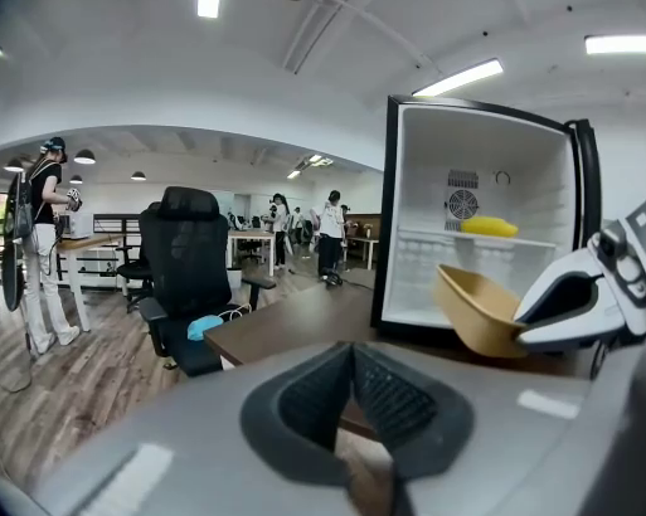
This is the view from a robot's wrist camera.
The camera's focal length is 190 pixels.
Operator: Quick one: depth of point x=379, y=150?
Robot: approx. 325.3 centimeters
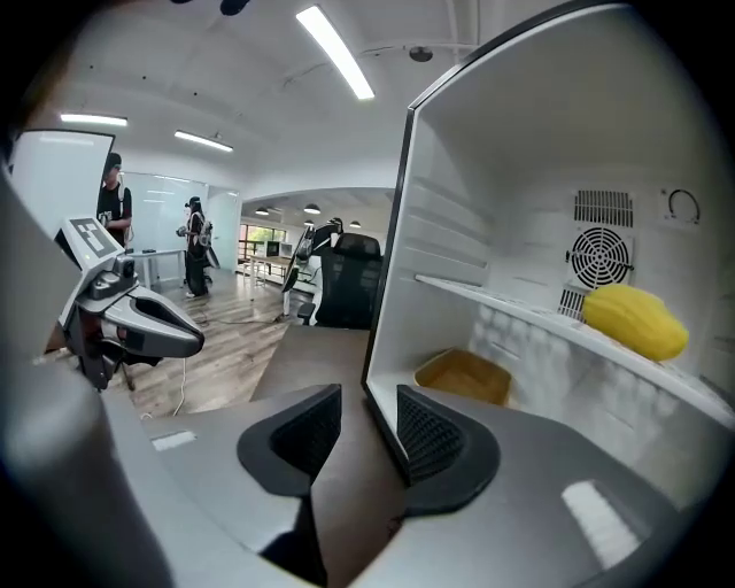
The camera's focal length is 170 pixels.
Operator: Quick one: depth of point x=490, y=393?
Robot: approx. 22.6 centimeters
